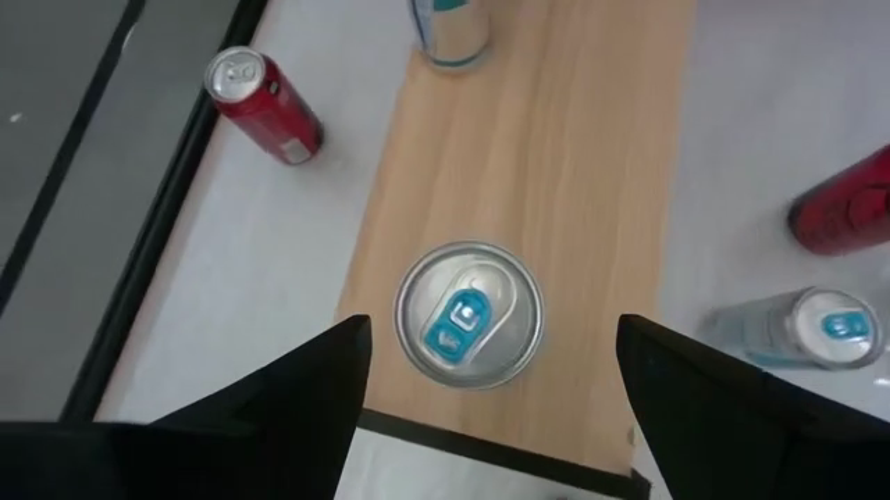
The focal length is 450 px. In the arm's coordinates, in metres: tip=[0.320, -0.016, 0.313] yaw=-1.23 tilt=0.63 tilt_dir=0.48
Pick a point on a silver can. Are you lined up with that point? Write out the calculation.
Silver can: pixel (467, 299)
Spot straight below the gripper: (493, 345)
Gap right in the image ≈ -0.008 m
Gap up in the image ≈ 0.016 m
Image right, in the arm's axes = (cos(yaw), sin(yaw)) = (cos(-1.23), sin(-1.23)) = (0.334, -0.942)
Image up, in the arm's axes = (-sin(yaw), cos(yaw)) = (0.942, 0.334)
Move = gap right × image right + gap up × image up = -0.008 × (0.334, -0.942) + 0.016 × (0.942, 0.334) = (0.012, 0.013) m
Target = tip + move = (0.320, -0.016) + (0.012, 0.013) = (0.332, -0.003) m
Length of the move = √(0.012² + 0.013²) = 0.018 m
Lined up (within 0.02 m)? 0.018 < 0.02, so yes
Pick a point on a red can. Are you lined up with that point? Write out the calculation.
Red can: pixel (255, 96)
Spot straight below the gripper: (493, 345)
Gap right in the image ≈ -0.194 m
Gap up in the image ≈ 0.218 m
Image right, in the arm's axes = (cos(yaw), sin(yaw)) = (cos(-1.23), sin(-1.23)) = (0.334, -0.942)
Image up, in the arm's axes = (-sin(yaw), cos(yaw)) = (0.942, 0.334)
Move = gap right × image right + gap up × image up = -0.194 × (0.334, -0.942) + 0.218 × (0.942, 0.334) = (0.141, 0.256) m
Target = tip + move = (0.320, -0.016) + (0.141, 0.256) = (0.461, 0.240) m
Length of the move = √(0.141² + 0.256²) = 0.292 m
Lined up (within 0.02 m)? 0.292 ≥ 0.02, so no
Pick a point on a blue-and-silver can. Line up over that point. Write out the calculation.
Blue-and-silver can: pixel (452, 22)
Spot straight below the gripper: (493, 345)
Gap right in the image ≈ -0.020 m
Gap up in the image ≈ 0.207 m
Image right, in the arm's axes = (cos(yaw), sin(yaw)) = (cos(-1.23), sin(-1.23)) = (0.334, -0.942)
Image up, in the arm's axes = (-sin(yaw), cos(yaw)) = (0.942, 0.334)
Move = gap right × image right + gap up × image up = -0.020 × (0.334, -0.942) + 0.207 × (0.942, 0.334) = (0.188, 0.088) m
Target = tip + move = (0.320, -0.016) + (0.188, 0.088) = (0.508, 0.072) m
Length of the move = √(0.188² + 0.088²) = 0.208 m
Lined up before moving (within 0.02 m)? 0.208 ≥ 0.02, so no
